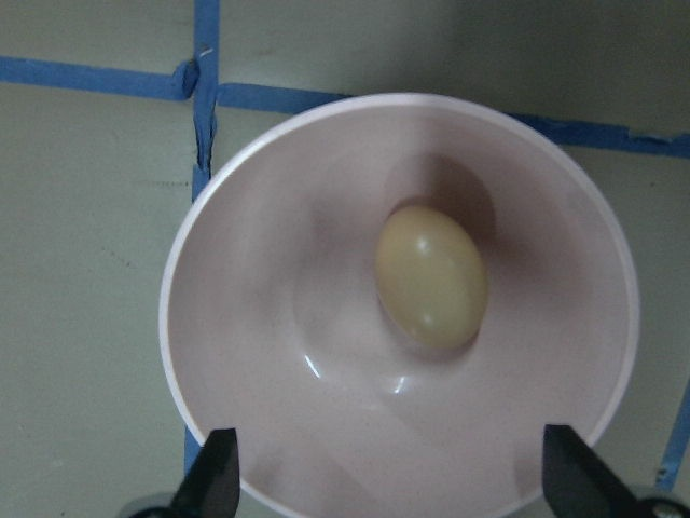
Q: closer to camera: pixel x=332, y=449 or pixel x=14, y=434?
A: Pixel x=332, y=449.
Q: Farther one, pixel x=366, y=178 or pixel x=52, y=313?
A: Pixel x=52, y=313.
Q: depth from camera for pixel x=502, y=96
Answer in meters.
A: About 0.184 m.
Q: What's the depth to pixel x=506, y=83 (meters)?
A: About 0.183 m.
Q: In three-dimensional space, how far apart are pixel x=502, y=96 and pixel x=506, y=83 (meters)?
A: About 0.005 m.
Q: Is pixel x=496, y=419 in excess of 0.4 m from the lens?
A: No.
